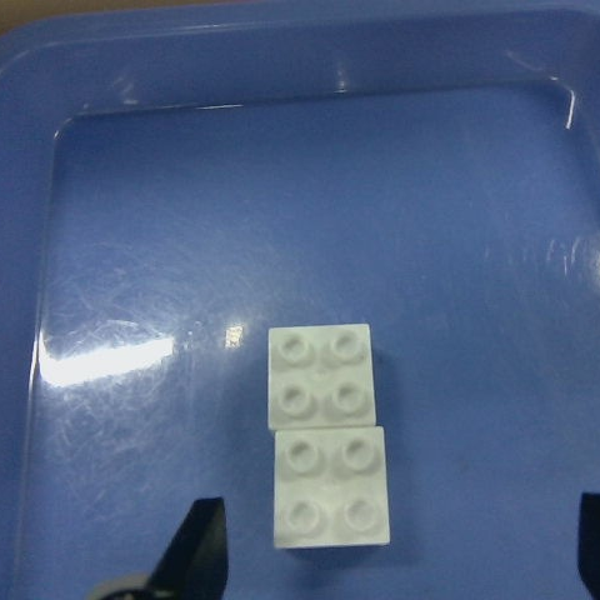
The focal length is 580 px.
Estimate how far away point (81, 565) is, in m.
0.171
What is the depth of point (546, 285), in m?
0.213
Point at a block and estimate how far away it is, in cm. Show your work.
Pixel: (330, 478)
Endpoints: (327, 429), (332, 546)
Size in pixels = √((332 − 327)² + (546 − 429)²) = 117 px
Actual size ≈ 3.1 cm
Depth = focal length × actual size ÷ size in pixels = 580 × 3.1 ÷ 117 = 15.4 cm
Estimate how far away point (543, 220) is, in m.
0.224
